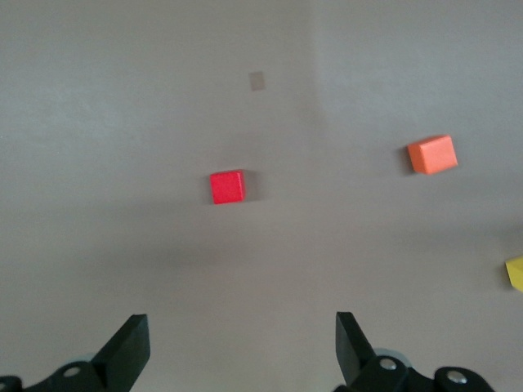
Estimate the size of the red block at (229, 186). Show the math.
Actual size ~ 5.2 cm
Endpoints: (212, 189), (243, 185)
Size in the image = sqrt((243 - 212)**2 + (189 - 185)**2) = 31 px
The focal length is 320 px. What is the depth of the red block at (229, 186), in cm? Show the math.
Distance = focal length * actual size / size in the image = 320 * 5.2 / 31 = 53.7 cm
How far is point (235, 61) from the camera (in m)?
0.514
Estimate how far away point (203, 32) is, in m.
0.507
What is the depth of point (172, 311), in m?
0.599
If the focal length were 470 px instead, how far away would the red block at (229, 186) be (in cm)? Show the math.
Distance = focal length * actual size / size in the image = 470 * 5.2 / 31 = 78.8 cm
